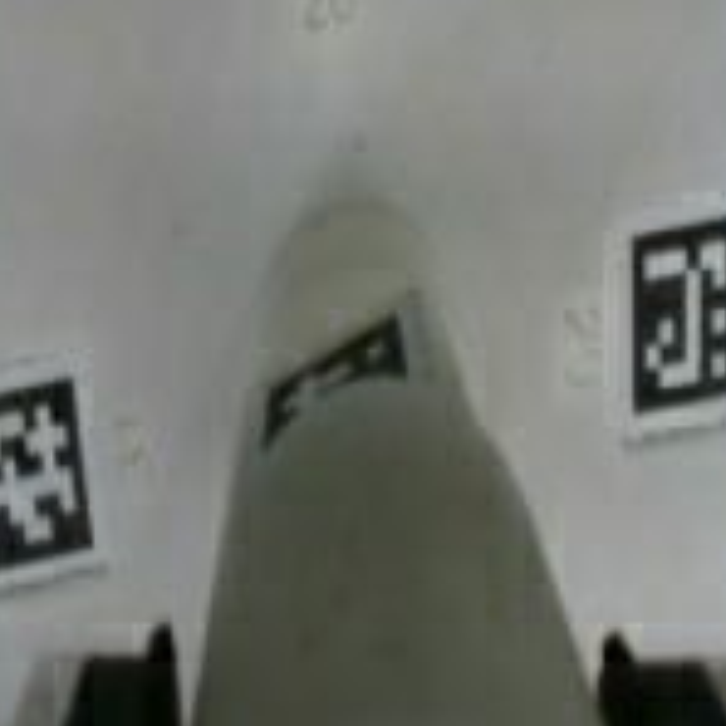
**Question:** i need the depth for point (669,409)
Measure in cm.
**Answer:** About 15.2cm

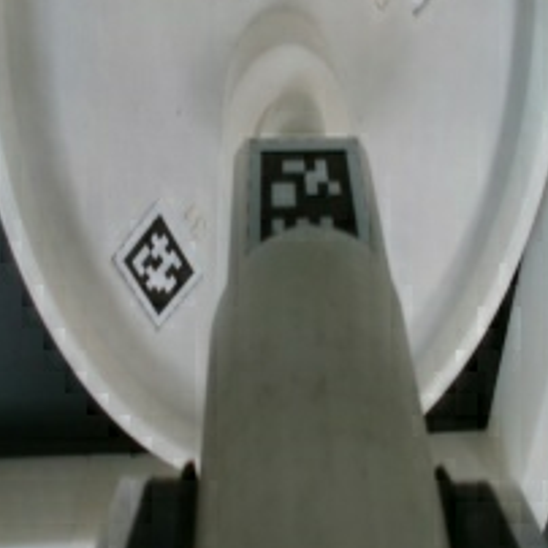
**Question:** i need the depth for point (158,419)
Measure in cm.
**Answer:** About 19.1cm

